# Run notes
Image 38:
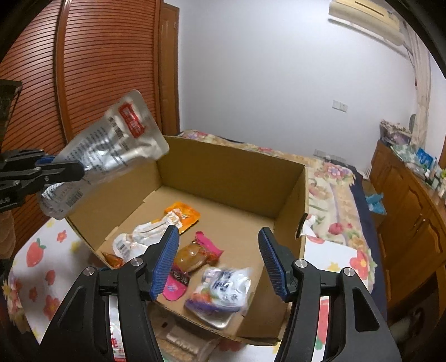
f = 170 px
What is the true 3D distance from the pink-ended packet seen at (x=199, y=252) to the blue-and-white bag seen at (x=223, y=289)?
Best guess: 8.0 centimetres.
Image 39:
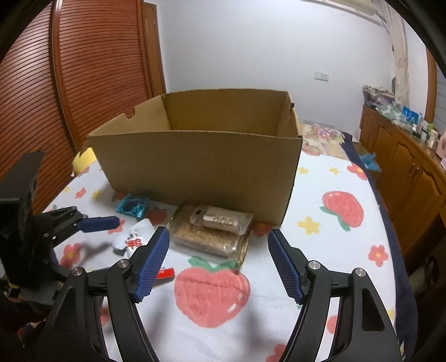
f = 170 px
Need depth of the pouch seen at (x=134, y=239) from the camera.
Looks like 18.0 centimetres.
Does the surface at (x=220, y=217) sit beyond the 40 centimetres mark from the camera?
No
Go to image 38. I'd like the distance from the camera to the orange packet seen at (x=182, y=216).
About 30.2 centimetres from the camera.
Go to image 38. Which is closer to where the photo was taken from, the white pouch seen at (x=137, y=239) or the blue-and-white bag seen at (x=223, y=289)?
The blue-and-white bag, by the look of it.
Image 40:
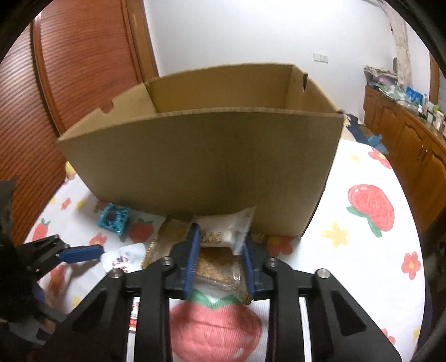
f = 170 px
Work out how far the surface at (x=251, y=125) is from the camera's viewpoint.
The depth is 7.8 centimetres.
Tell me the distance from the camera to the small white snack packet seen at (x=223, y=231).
It's about 12.2 centimetres away.
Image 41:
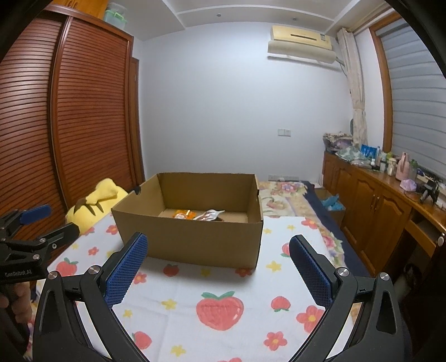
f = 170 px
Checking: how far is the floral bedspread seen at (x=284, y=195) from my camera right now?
Estimated at 129.3 centimetres.
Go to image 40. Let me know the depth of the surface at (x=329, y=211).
Close to 16.0 centimetres.
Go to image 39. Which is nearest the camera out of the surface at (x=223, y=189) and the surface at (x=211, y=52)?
The surface at (x=223, y=189) sits closer.
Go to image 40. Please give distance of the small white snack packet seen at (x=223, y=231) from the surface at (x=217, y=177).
About 4.0 centimetres apart.
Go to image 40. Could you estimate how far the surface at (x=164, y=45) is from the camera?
Somewhere near 152.3 centimetres.
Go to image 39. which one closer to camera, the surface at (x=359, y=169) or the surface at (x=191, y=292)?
The surface at (x=191, y=292).
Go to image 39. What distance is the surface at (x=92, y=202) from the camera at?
Roughly 27.1 centimetres from the viewpoint.
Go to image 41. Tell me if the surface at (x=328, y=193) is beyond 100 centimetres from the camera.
Yes
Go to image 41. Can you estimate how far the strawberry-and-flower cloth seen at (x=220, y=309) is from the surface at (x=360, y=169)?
It's about 162.9 centimetres.
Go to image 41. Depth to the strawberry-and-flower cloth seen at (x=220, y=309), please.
23.4 centimetres, roughly.
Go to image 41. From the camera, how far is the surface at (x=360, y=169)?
Close to 116.4 centimetres.
